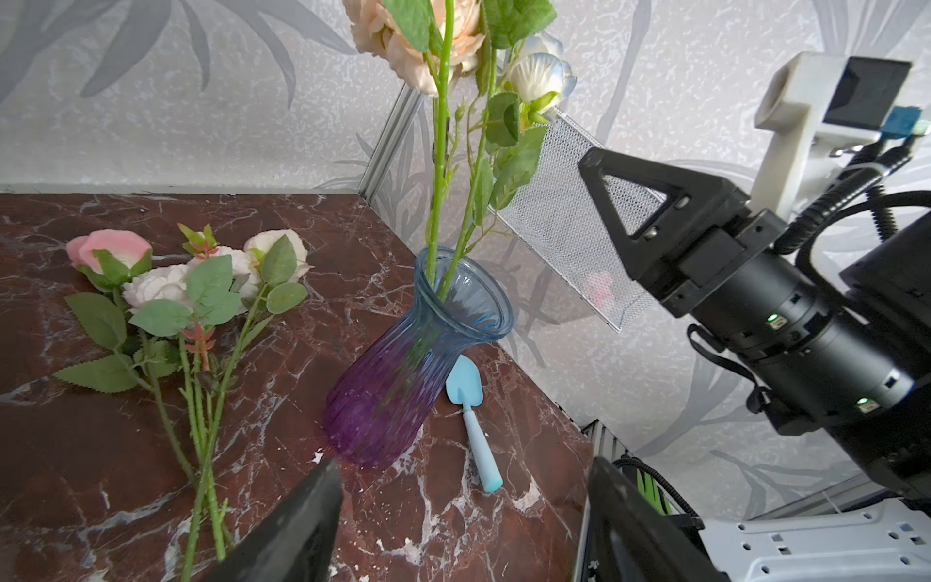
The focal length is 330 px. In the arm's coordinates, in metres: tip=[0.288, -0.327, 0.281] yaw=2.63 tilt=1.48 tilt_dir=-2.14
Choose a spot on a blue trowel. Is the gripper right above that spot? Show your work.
Blue trowel: at (471, 398)
Spot straight below the gripper: below the image
Gap right in the image ≈ 0.184 m
Gap up in the image ≈ 0.290 m
Image right, in the arm's axes = (cos(yaw), sin(yaw)) = (cos(2.63), sin(2.63)) = (-0.872, 0.490)
Image up, in the arm's axes = (-sin(yaw), cos(yaw)) = (-0.490, -0.872)
Move = gap right × image right + gap up × image up = 0.184 × (-0.872, 0.490) + 0.290 × (-0.490, -0.872) = (-0.303, -0.163) m
Goal = tip + move = (0.288, -0.327) + (-0.303, -0.163) = (-0.015, -0.490) m
Distance to move = √((-0.303)² + (-0.163)²) = 0.344 m
Lined up (within 0.02 m)? 0.344 ≥ 0.02, so no
